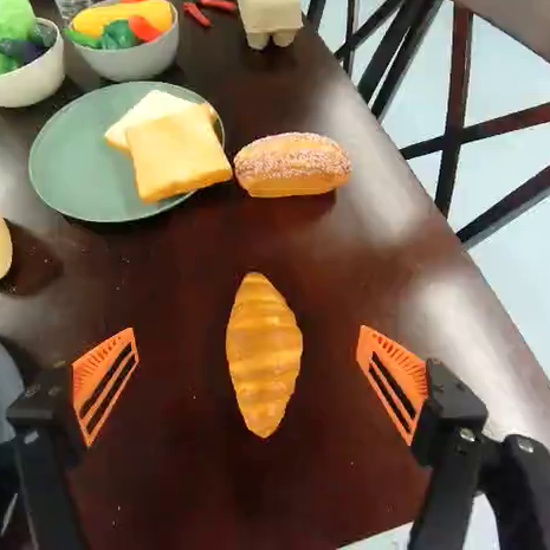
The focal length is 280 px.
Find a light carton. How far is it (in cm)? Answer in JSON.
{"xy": [270, 7], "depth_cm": 44.2}
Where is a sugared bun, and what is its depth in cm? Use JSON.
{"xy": [291, 166], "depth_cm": 30.5}
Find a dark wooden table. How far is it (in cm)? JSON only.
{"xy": [159, 484], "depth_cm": 22.6}
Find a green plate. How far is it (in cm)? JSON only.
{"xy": [70, 166], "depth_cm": 36.4}
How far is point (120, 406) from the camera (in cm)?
25.2
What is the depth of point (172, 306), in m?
0.292
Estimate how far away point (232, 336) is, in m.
0.243
